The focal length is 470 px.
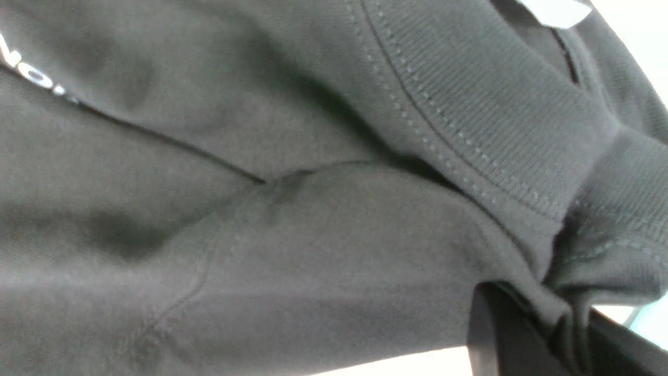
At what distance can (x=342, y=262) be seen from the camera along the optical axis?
12.1cm

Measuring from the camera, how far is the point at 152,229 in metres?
0.138

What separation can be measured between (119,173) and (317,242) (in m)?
0.061

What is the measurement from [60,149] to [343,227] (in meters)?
0.083

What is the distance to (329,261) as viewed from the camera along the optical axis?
121mm

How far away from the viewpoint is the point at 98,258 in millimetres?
135

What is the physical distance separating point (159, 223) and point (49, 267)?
32 millimetres

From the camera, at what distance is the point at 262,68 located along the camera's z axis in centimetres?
12.1

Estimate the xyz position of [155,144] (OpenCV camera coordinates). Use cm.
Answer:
(-5.3, -1.5, 13.3)

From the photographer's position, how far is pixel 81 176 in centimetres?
13.5

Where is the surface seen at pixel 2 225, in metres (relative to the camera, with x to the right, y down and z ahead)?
(-0.097, 0.008, 0.135)

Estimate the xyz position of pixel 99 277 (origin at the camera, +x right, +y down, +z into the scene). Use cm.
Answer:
(-6.9, 2.3, 13.5)

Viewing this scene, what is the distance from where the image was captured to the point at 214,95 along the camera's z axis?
0.121m

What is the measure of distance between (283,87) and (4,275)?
96mm

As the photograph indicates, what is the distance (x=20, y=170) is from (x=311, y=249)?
3.38 inches

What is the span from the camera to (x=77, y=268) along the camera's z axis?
0.134 m

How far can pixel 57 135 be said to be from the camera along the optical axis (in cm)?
13.2

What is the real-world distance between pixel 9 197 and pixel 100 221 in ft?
0.084
